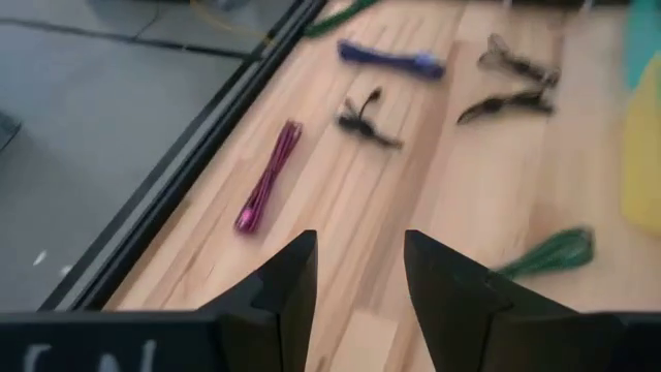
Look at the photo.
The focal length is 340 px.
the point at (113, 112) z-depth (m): 2.1
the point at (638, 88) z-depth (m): 0.4
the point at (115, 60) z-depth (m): 2.5
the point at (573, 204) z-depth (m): 0.3
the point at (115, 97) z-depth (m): 2.2
